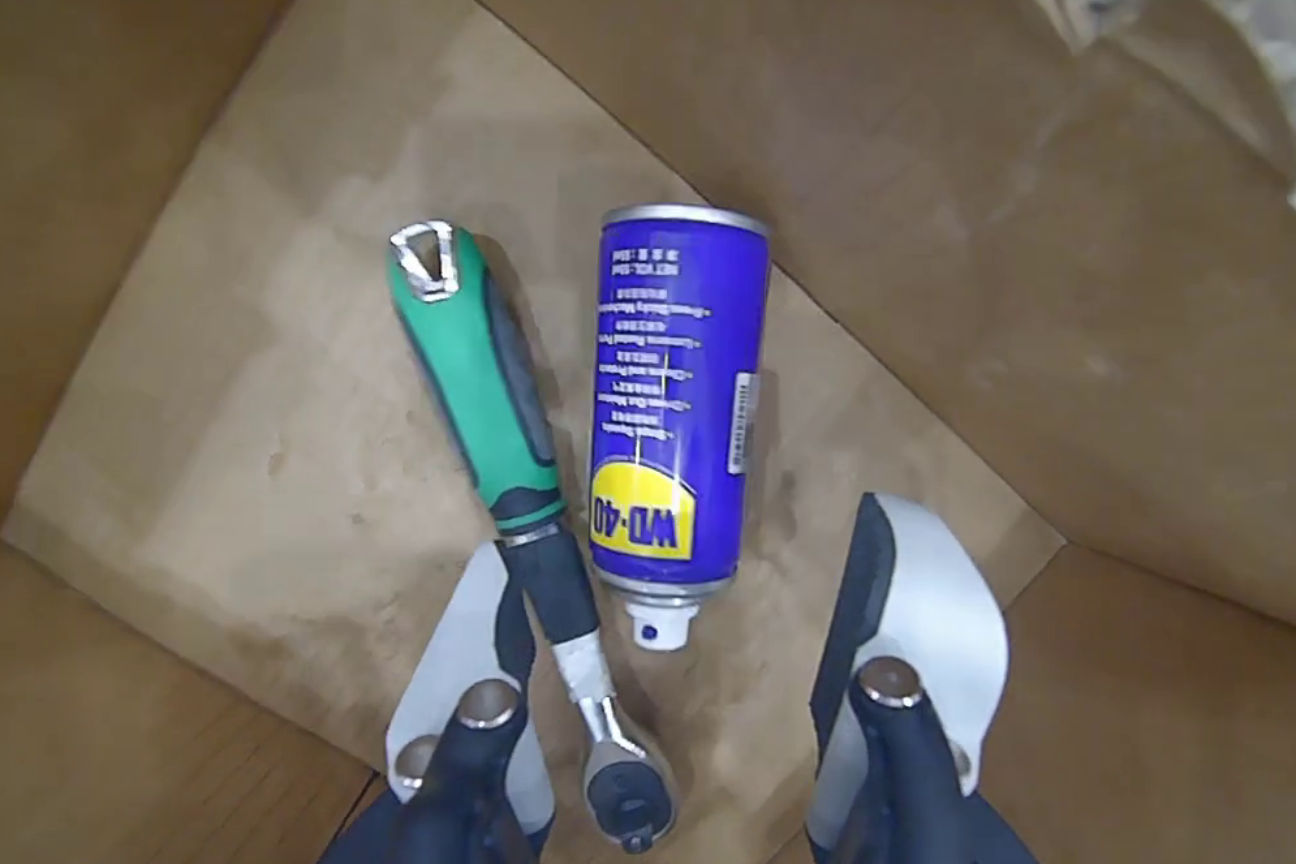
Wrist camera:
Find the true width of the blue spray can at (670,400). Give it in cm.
4.0 centimetres
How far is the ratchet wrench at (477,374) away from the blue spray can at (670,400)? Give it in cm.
5.4 centimetres
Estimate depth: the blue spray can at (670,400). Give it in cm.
15.1 centimetres
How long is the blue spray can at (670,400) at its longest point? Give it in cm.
11.3 centimetres
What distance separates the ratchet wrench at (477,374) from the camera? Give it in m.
0.166 metres
